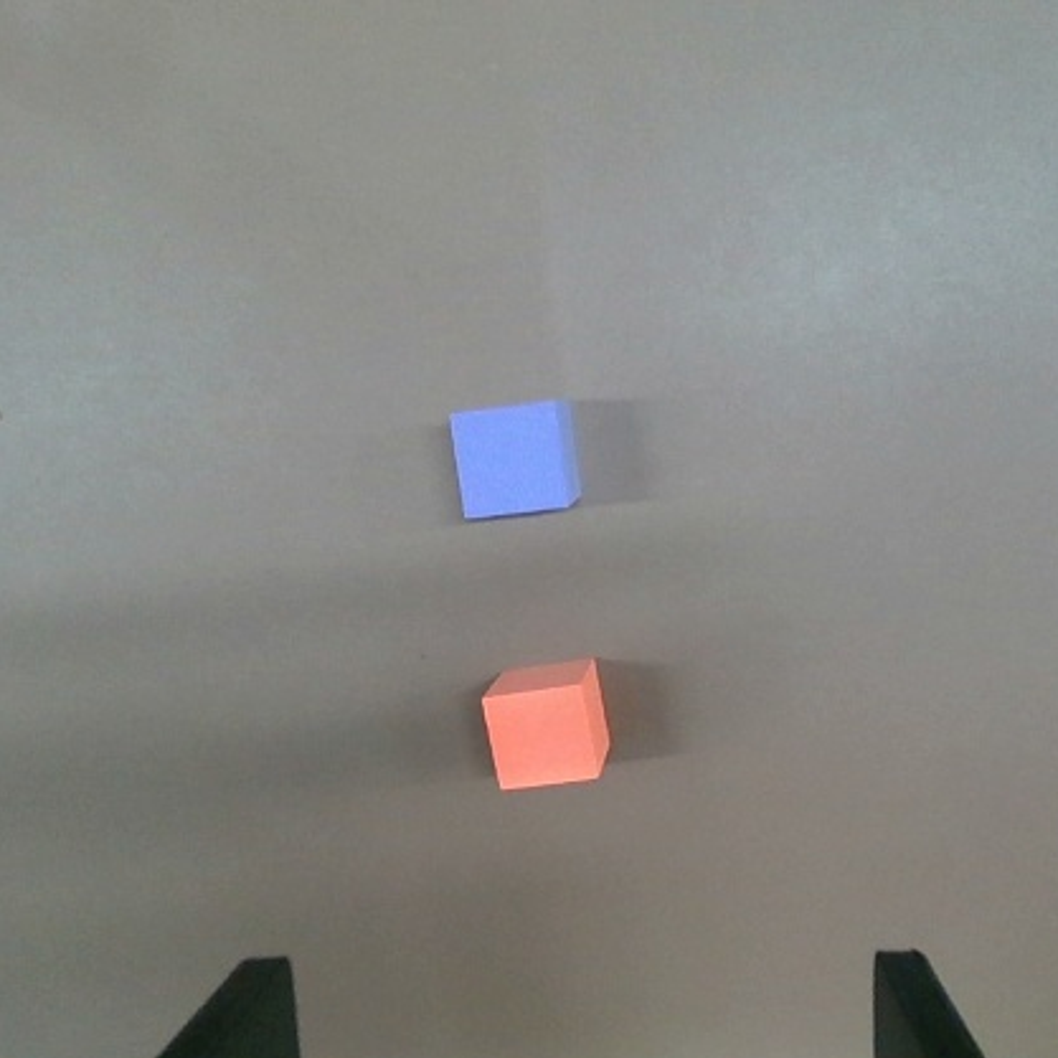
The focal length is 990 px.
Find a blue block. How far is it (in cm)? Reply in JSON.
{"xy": [511, 450], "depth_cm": 54.9}
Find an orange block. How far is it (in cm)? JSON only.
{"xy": [546, 709], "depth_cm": 58.6}
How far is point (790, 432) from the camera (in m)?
0.596
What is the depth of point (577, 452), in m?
0.608
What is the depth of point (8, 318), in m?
0.614
